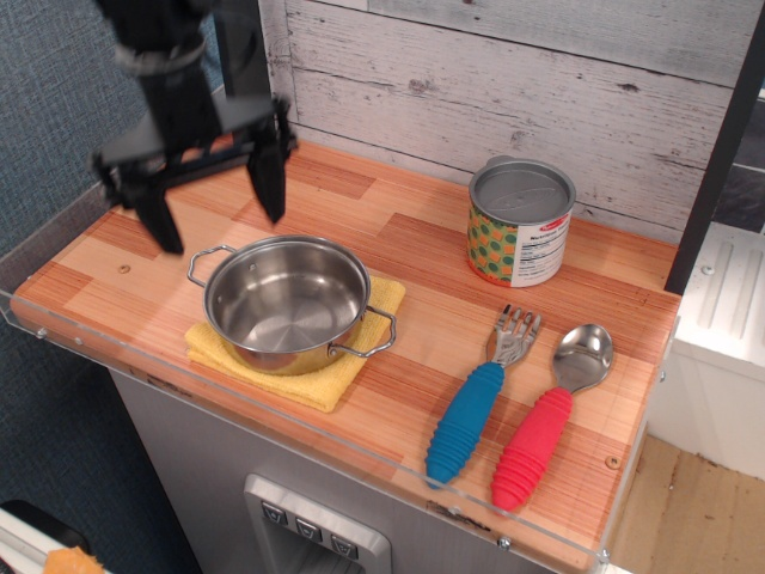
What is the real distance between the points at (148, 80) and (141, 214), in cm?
7.0
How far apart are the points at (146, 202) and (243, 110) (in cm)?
6.6
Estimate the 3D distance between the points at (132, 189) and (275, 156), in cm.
7.2
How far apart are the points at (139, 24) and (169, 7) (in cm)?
1.6
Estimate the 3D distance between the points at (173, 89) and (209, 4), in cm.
4.1
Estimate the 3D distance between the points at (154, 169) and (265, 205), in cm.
6.2
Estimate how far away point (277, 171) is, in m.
0.38
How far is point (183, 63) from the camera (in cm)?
31.6
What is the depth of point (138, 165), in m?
0.36
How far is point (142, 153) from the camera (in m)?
0.35
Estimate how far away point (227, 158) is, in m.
0.37
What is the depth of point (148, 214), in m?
0.36
